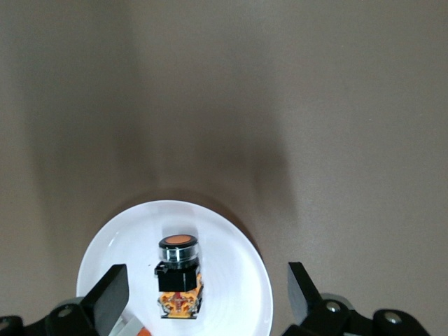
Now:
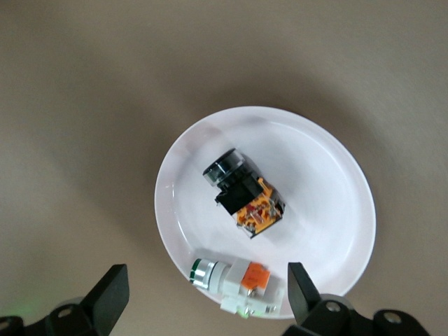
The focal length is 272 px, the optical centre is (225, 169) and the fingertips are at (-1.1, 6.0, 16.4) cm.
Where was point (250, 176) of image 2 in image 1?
[194, 270]
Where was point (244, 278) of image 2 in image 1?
out of view
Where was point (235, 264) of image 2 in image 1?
[130, 323]
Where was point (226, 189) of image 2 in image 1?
[169, 269]
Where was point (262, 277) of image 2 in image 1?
out of view
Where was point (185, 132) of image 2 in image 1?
[168, 200]
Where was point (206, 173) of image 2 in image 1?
[162, 247]
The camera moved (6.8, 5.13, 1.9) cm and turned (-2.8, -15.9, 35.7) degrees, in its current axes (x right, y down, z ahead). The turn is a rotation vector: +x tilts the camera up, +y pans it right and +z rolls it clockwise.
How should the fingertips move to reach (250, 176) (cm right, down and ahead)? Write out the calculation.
Match in image 1: (194, 270)
Lens distortion: small
Without the rotation = (194, 270) rotated by (2.8, 15.9, -35.7) degrees = (328, 235)
Shift in x = 328 - 250 = 78 px
Pixels from centre = 328 - 225 = 103 px
Depth = (focal length × move right - pixels from centre × move ahead) / shift = (272 × 6.8 - 103 × 1.9) / 78 = (1849.6 - 195.7) / 78 = 1653.9 / 78 = 21.2 cm
Right of the camera = (x - centre x) × depth / focal length = (250 - 225) × 21.2 / 272 = 1.9 cm
Down from the camera = (y - centre y) × depth / focal length = (176 - 169) × 21.2 / 272 = 0.5 cm
Offset = (right, down, depth) - fingertips = (1.9, 0.5, 21.2) - (-1.1, 6.0, 16.4) = (3.0, -5.5, 4.8) cm
Would closing now pinch that exact spot? no
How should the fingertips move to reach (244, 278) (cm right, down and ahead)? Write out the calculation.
Match in image 1: out of view, so can't triangulate
Depth by eye ≈ 22.9 cm
Right of the camera = (x - centre x) × depth / focal length = (244 - 225) × 22.9 / 272 = 1.6 cm
Down from the camera = (y - centre y) × depth / focal length = (278 - 169) × 22.9 / 272 = 9.2 cm
Offset = (right, down, depth) - fingertips = (1.6, 9.2, 22.9) - (-1.1, 6.0, 16.4) = (2.7, 3.2, 6.5) cm
Would closing now pinch that exact spot? no
